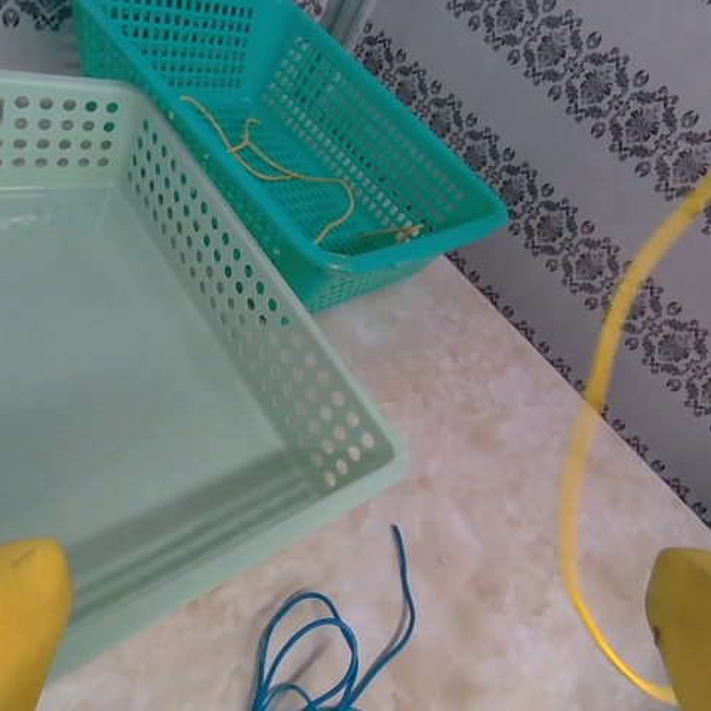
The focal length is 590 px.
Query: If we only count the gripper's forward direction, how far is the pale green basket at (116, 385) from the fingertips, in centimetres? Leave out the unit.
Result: 23.9
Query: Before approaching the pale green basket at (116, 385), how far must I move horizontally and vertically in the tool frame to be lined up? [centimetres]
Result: 14.7 to the left; 9.6 down
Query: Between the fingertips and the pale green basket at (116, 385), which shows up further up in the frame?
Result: the pale green basket at (116, 385)
